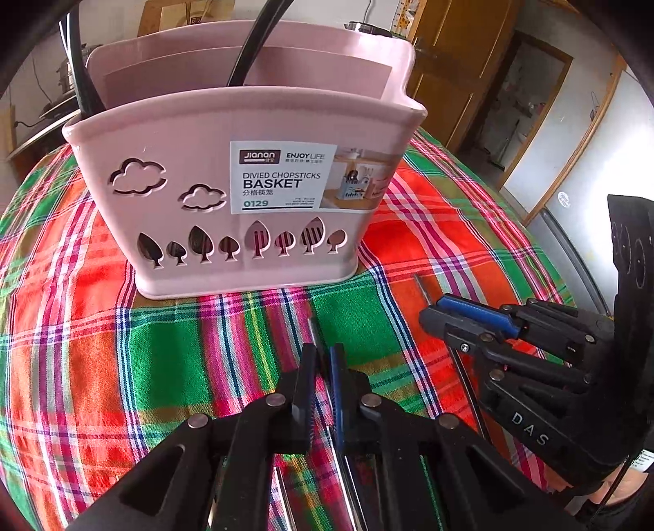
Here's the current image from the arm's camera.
how far behind the surface at (373, 195), depth-wise, is the thin metal chopstick at (316, 331)? Tell me briefly.
=> Roughly 26 mm.
What is the distance between the camera and the surface at (190, 340)? Tell me briefly.
=> Depth: 116 mm.
Is the surface at (299, 239) nearer to the camera than the surface at (194, 443), or the other way round? Tell me briefly.
=> It's the surface at (194, 443).
does the camera sit more than 200 mm from the surface at (178, 413)
=> No.
So how far is the surface at (299, 239) from the thin metal chopstick at (316, 331)? Tell me briefly.
=> Straight line: 50 mm.
Say how far the surface at (194, 443) is from the surface at (190, 340). Tell me briefly.
=> Roughly 71 mm in a straight line.
How much deeper does the surface at (475, 213) sit in the image than the surface at (309, 456)? Tell me briefly.
=> Just about 147 mm.
